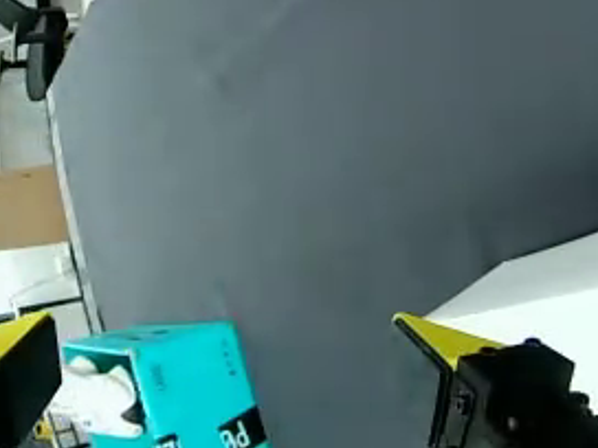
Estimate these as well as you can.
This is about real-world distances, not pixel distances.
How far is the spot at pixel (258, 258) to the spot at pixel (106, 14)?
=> 594 millimeters
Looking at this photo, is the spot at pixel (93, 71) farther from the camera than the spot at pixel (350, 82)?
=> yes
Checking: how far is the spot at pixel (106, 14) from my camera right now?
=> 784 millimeters
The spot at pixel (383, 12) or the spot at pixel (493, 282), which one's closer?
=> the spot at pixel (493, 282)
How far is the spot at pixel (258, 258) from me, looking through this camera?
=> 566 millimeters
